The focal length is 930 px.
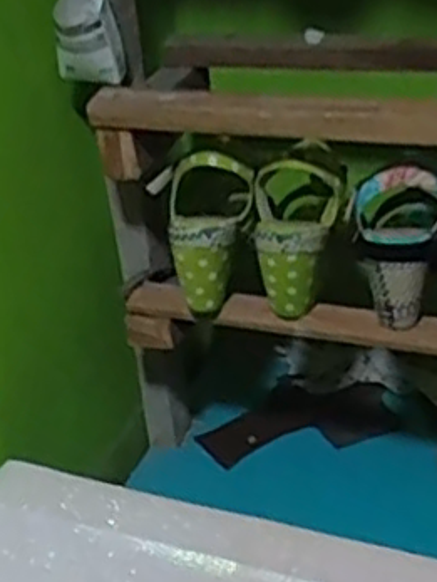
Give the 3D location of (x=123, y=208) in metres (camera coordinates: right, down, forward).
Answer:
(-0.098, -0.082, 0.977)

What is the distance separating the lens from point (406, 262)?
2.609 ft

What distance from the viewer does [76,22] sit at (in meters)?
0.854

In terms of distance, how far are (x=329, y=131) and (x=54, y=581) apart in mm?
430

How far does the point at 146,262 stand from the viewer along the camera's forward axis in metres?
0.989

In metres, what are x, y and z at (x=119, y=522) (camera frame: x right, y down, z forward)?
(-0.086, 0.201, 0.796)

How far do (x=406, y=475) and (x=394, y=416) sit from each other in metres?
0.112

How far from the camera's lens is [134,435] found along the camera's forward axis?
1112 mm

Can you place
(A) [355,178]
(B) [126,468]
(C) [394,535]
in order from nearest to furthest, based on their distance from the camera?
(A) [355,178], (C) [394,535], (B) [126,468]

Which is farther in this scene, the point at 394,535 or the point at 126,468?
the point at 126,468

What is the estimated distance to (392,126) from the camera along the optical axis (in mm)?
773

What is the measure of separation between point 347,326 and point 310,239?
0.096 meters

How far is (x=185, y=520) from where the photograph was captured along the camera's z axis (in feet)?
2.595

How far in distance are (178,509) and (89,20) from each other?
434 millimetres

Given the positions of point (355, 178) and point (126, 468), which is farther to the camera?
point (126, 468)

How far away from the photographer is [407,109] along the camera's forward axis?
76.0cm

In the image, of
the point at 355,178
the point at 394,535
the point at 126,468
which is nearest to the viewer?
the point at 355,178

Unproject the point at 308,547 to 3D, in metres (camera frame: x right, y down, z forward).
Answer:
(0.075, 0.211, 0.754)

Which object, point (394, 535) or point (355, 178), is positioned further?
point (394, 535)

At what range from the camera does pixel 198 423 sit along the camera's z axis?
45.45 inches

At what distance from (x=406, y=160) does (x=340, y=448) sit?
40.9cm

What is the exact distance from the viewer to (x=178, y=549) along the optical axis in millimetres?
768

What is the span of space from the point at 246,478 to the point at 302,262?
334 millimetres
